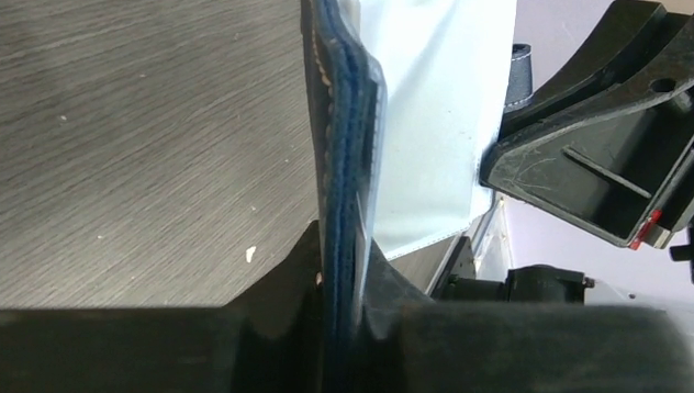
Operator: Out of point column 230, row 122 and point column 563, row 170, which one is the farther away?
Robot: Point column 230, row 122 is the farther one.
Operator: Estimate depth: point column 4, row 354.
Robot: The depth is 1.3 inches.
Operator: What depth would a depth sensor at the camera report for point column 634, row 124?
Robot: Its depth is about 7.2 inches.
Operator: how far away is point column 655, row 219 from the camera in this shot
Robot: It's about 7.9 inches away.
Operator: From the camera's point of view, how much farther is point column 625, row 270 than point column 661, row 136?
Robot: by 22.8 inches
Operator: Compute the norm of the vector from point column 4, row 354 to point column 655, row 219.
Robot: They're about 8.9 inches apart.
